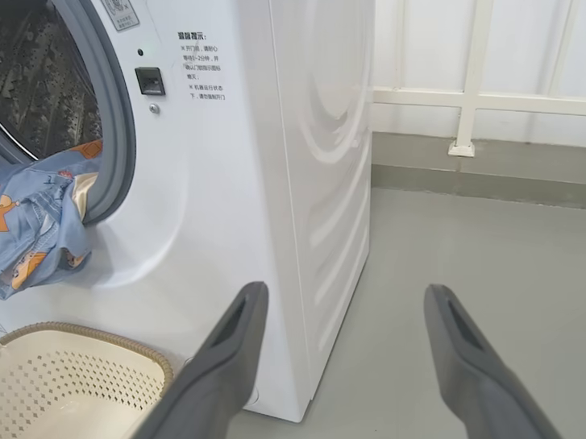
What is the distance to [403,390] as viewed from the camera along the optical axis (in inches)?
21.16

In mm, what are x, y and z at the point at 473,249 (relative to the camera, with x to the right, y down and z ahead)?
(377, 62, 786)

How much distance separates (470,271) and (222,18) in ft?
2.14

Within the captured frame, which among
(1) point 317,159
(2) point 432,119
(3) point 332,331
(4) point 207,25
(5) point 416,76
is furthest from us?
(2) point 432,119

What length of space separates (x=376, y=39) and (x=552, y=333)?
77.2 centimetres

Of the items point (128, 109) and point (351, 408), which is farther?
point (351, 408)

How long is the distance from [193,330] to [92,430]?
257mm

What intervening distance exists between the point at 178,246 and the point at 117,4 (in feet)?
0.69

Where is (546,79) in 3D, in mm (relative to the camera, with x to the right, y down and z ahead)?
(616, -344, 900)

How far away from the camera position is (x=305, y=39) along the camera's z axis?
0.35 metres

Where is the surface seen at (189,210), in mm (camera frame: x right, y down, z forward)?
(-92, -8, 368)

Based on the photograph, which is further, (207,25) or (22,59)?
(22,59)

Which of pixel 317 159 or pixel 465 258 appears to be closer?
pixel 317 159

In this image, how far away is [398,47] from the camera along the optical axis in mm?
956

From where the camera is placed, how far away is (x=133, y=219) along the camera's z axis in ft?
1.41

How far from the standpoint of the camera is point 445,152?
104.3 cm

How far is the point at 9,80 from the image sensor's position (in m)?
0.56

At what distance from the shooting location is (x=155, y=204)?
0.41 metres

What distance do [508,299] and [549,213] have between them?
0.34 meters

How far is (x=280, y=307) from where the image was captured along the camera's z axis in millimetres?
392

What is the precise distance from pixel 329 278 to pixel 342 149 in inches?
6.87

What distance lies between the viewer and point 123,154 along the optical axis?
0.39m

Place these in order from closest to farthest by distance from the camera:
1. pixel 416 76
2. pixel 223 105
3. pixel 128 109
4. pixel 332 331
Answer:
1. pixel 223 105
2. pixel 128 109
3. pixel 332 331
4. pixel 416 76
